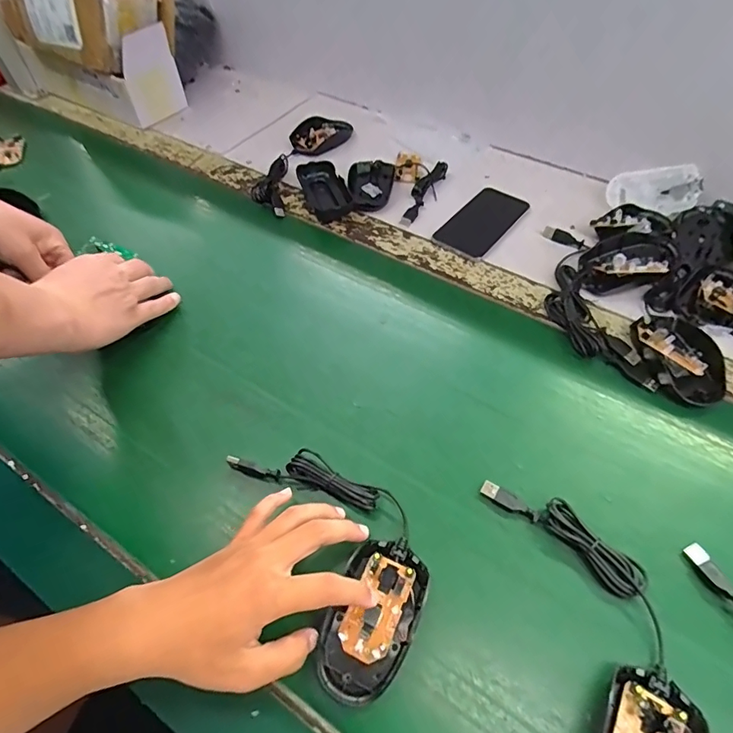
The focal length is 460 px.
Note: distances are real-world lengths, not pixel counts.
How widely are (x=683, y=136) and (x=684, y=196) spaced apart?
20.2 cm

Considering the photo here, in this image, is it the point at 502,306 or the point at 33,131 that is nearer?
the point at 502,306

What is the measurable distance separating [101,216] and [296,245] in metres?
0.271

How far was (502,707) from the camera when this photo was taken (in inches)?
12.07

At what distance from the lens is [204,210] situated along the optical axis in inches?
25.62

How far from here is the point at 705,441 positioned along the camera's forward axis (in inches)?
16.04

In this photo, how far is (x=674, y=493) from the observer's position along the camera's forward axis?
1.262ft

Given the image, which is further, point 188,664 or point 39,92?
point 39,92

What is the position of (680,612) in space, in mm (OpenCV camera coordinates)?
(230, 180, 333)

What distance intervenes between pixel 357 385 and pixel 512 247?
0.278 metres

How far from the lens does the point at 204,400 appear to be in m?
0.448

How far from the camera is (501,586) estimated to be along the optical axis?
1.150 ft

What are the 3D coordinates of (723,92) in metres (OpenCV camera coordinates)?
(0.517, -0.397, 0.659)

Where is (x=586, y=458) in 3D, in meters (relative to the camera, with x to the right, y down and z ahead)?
(0.193, 0.080, 0.399)

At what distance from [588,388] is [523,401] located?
66 mm

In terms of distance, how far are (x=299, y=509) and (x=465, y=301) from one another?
11.43 inches

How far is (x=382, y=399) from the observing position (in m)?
0.436

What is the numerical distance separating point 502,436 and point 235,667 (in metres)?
0.270

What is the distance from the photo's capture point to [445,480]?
0.395m

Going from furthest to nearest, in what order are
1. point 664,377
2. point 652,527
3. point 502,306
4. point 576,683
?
point 502,306
point 664,377
point 652,527
point 576,683

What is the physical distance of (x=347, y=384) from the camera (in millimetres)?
447

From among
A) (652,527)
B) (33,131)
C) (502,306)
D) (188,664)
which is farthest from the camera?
(33,131)

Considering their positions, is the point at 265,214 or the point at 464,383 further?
the point at 265,214
